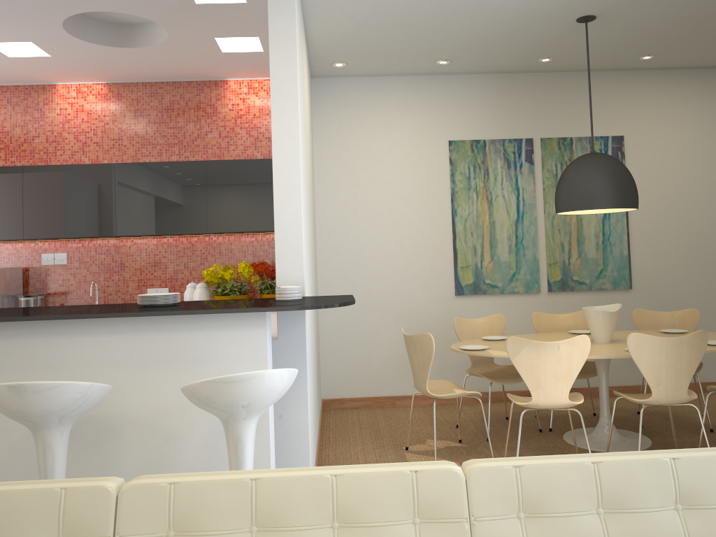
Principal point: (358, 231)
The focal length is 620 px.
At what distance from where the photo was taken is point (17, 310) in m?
3.09

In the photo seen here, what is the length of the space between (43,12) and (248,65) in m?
1.77

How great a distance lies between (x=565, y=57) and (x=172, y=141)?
3.77m

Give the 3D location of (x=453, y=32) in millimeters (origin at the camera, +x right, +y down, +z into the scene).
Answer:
(765, -1598, 4959)

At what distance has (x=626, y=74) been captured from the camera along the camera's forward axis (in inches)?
241

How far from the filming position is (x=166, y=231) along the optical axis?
554 centimetres

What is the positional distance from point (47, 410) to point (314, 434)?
2.17 metres

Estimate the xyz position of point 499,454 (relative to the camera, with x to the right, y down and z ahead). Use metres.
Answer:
(1.00, 1.57, 4.37)

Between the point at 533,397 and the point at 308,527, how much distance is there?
2760 mm

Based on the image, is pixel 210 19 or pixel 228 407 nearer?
pixel 228 407

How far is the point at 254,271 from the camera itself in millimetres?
5567

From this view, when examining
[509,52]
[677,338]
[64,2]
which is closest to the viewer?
[677,338]

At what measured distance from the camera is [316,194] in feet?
19.6

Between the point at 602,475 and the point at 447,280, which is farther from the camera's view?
the point at 447,280

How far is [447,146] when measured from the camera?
6.03 meters

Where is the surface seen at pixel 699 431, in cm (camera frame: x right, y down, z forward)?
(263, 153, 476)

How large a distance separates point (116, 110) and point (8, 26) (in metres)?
1.47

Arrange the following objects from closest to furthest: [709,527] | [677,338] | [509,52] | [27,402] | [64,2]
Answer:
[709,527]
[27,402]
[677,338]
[64,2]
[509,52]

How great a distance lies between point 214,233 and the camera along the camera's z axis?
5.58 metres

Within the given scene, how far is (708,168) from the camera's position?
6117mm

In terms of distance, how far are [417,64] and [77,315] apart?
4031 millimetres

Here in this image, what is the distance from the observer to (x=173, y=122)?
5942 mm
